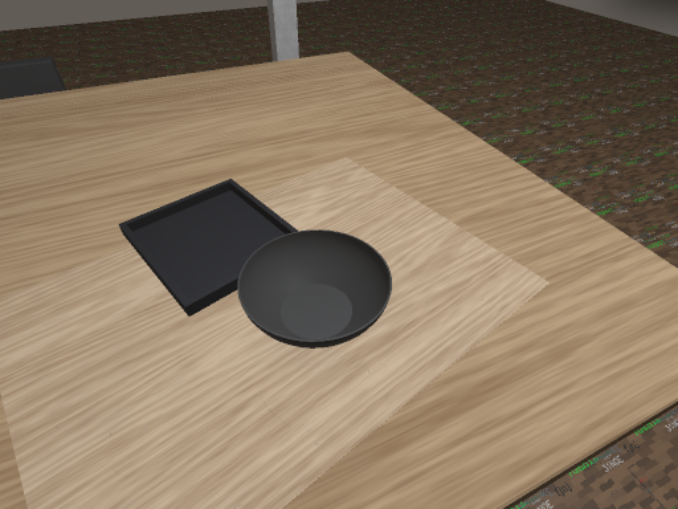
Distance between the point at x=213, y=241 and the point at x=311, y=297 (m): 0.162 m
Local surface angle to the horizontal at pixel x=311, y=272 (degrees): 41 degrees
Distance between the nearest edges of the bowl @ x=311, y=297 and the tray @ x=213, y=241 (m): 0.027 m
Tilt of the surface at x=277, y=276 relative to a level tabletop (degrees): 46 degrees
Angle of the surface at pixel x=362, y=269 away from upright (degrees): 38 degrees
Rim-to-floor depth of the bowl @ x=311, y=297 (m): 0.049 m
